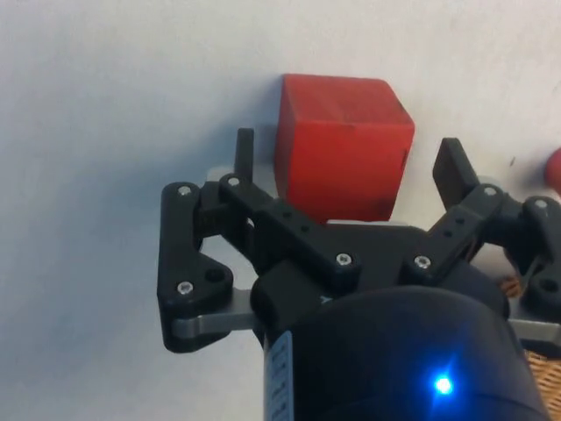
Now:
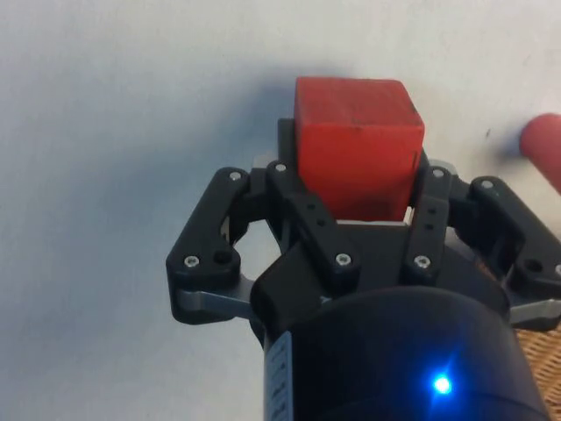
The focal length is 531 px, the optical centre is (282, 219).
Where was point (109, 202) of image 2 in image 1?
[101, 230]
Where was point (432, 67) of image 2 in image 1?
[457, 93]
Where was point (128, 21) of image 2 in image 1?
[125, 39]
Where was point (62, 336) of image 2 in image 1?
[48, 366]
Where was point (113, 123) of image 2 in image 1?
[107, 147]
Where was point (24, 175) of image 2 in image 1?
[8, 202]
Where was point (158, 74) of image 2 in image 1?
[158, 96]
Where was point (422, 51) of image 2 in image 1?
[447, 75]
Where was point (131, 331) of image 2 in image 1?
[122, 361]
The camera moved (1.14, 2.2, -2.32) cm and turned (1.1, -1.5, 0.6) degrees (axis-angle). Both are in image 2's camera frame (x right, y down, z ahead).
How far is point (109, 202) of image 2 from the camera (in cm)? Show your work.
In image 1: (101, 230)
Lens distortion: small
With the camera's turn undone = (101, 230) rotated by (-1.1, 1.5, -0.6) degrees = (116, 242)
Parallax in y = 242 - 202 = 40 px
Pixels from centre = 242 - 219 = 23 px
Depth = (focal length × move down - pixels from centre × move ahead) / parallax = (531 × 2.2 - 23 × (-2.32)) / 40 = (1168.2 - (-53.36)) / 40 = 1221.56 / 40 = 30.5 cm
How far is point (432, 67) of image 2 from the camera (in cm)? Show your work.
In image 1: (457, 93)
Lens distortion: small
With the camera's turn undone = (457, 93) rotated by (-1.1, 1.5, -0.6) degrees = (470, 101)
Parallax in x = 470 - 432 = 38 px
Pixels from centre = 470 - 282 = 188 px
Depth = (focal length × move right - pixels from centre × move ahead) / parallax = (531 × 1.14 - 188 × (-2.32)) / 38 = (605.34 - (-436.16)) / 38 = 1041.5 / 38 = 27.4 cm
